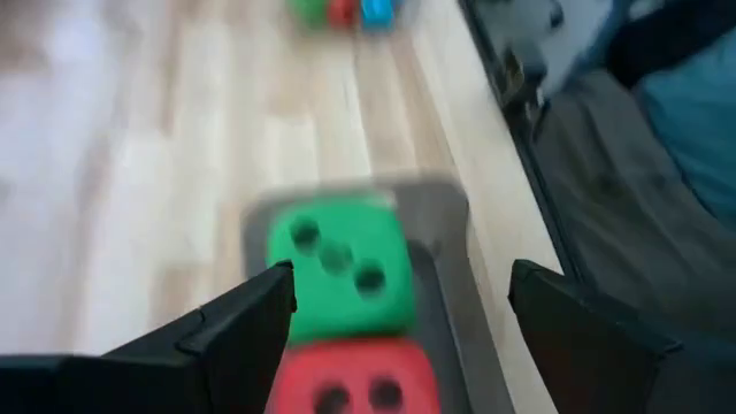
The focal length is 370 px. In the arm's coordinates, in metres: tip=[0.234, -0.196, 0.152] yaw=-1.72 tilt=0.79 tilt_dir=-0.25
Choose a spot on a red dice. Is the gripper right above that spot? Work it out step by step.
Red dice: at (357, 380)
Where the gripper would land: (374, 321)
Gap right in the image ≈ -0.009 m
Gap up in the image ≈ -0.028 m
Image right, in the arm's axes = (cos(yaw), sin(yaw)) = (cos(-1.72), sin(-1.72)) = (-0.149, -0.989)
Image up, in the arm's axes = (-sin(yaw), cos(yaw)) = (0.989, -0.149)
Move = gap right × image right + gap up × image up = -0.009 × (-0.149, -0.989) + (-0.028) × (0.989, -0.149) = (-0.026, 0.013) m
New position = tip + move = (0.234, -0.196) + (-0.026, 0.013) = (0.208, -0.183) m
Length of the move = √((-0.026)² + 0.013²) = 0.029 m
Lined up (within 0.02 m)? 0.029 ≥ 0.02, so no
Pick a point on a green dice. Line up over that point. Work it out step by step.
Green dice: at (336, 267)
Where the gripper would land: (374, 321)
Gap right in the image ≈ -0.020 m
Gap up in the image ≈ 0.027 m
Image right, in the arm's axes = (cos(yaw), sin(yaw)) = (cos(-1.72), sin(-1.72)) = (-0.149, -0.989)
Image up, in the arm's axes = (-sin(yaw), cos(yaw)) = (0.989, -0.149)
Move = gap right × image right + gap up × image up = -0.020 × (-0.149, -0.989) + 0.027 × (0.989, -0.149) = (0.030, 0.016) m
New position = tip + move = (0.234, -0.196) + (0.030, 0.016) = (0.264, -0.180) m
Length of the move = √(0.030² + 0.016²) = 0.034 m
Lined up to begin with (within 0.02 m)? 0.034 ≥ 0.02, so no
